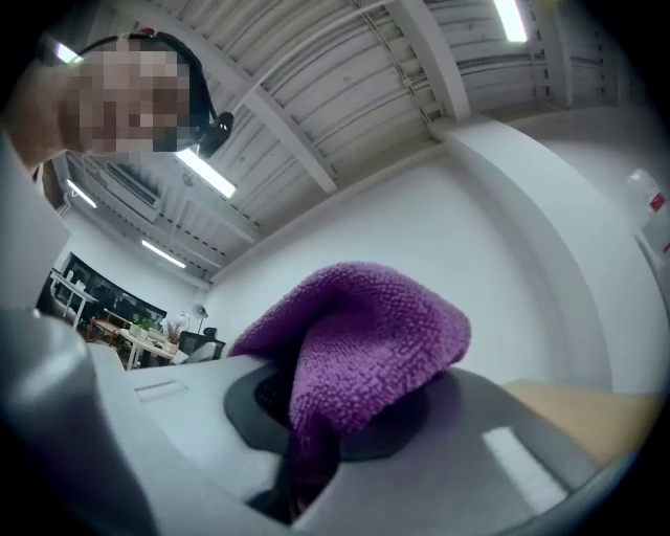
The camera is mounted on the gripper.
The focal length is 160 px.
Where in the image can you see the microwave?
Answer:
I can't find the microwave in this picture.
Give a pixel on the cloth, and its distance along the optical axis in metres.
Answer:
<362, 352>, 0.07 metres
